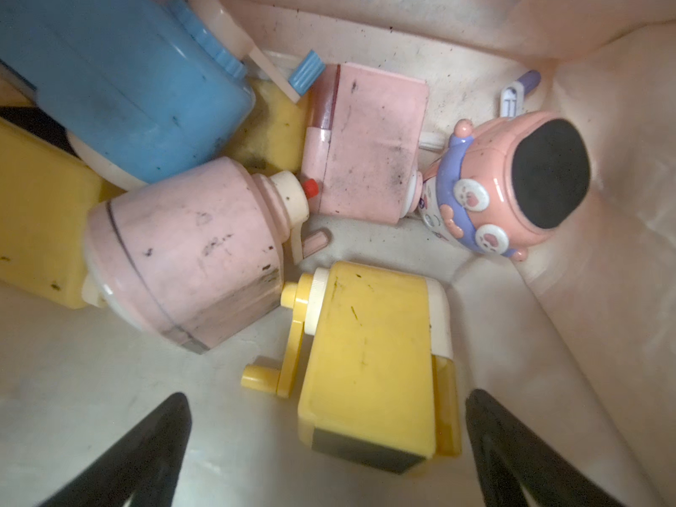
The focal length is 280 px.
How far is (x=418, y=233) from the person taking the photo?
0.212m

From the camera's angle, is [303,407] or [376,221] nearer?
[303,407]

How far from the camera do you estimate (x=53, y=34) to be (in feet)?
0.307

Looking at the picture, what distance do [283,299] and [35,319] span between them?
131 mm

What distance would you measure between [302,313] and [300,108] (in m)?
0.110

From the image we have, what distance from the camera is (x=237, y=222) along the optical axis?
10.8 cm

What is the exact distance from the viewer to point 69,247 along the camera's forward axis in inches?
5.20

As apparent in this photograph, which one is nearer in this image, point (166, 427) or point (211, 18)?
point (166, 427)

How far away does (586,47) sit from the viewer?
15.6 centimetres

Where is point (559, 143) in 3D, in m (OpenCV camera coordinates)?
(0.111, -0.052, 0.147)

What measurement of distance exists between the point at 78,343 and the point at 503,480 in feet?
0.642

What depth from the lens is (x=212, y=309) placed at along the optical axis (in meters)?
0.116

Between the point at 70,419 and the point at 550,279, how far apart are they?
0.258 meters

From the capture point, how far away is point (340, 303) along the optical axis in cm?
13.8

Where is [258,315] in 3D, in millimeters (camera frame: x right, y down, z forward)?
(-46, 33, 162)

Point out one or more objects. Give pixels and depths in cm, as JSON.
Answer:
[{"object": "blue plastic crank sharpener", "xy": [101, 88], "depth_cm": 10.2}]

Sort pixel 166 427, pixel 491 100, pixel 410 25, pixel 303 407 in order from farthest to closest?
pixel 491 100
pixel 410 25
pixel 303 407
pixel 166 427

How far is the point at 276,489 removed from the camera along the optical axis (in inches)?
5.12
